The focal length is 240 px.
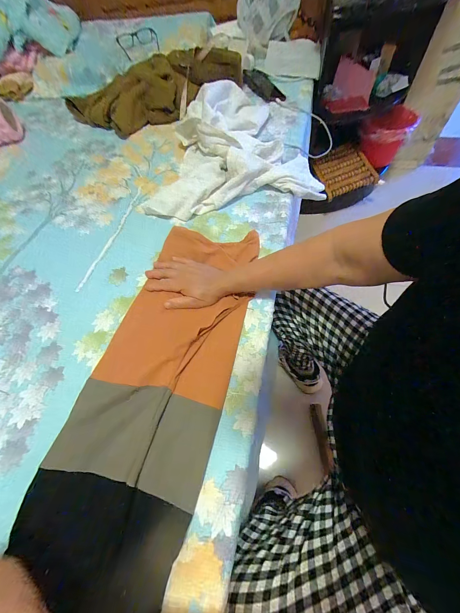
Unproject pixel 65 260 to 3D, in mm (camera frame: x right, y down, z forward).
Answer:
(-346, -98, 514)

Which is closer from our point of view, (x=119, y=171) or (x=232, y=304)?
(x=232, y=304)

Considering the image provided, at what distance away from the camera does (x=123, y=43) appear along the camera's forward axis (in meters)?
0.829

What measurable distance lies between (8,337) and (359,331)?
2.092ft

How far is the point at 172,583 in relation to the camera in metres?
0.273

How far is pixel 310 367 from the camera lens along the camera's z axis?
2.307 feet

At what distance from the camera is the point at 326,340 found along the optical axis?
48.1cm

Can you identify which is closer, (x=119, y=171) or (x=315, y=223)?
(x=119, y=171)

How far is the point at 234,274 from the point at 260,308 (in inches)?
3.17

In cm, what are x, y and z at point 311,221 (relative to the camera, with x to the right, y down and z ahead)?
(39.6, -41.3, 118.5)

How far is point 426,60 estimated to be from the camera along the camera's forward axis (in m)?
0.842

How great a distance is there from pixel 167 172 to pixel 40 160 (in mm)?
387

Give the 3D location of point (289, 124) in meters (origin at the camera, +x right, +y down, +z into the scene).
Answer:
(0.168, -0.515, 0.687)

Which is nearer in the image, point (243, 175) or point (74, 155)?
point (243, 175)

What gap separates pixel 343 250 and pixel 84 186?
656mm

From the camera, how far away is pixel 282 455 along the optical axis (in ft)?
2.506

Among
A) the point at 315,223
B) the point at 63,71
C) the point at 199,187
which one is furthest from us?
the point at 315,223

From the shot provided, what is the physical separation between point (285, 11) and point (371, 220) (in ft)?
3.459

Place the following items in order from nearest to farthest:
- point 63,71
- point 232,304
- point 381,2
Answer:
point 232,304 < point 381,2 < point 63,71

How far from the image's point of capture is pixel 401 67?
34.15 inches

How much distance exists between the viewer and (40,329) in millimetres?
436

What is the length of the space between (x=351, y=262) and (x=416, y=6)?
0.926 metres

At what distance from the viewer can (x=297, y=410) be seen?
784mm
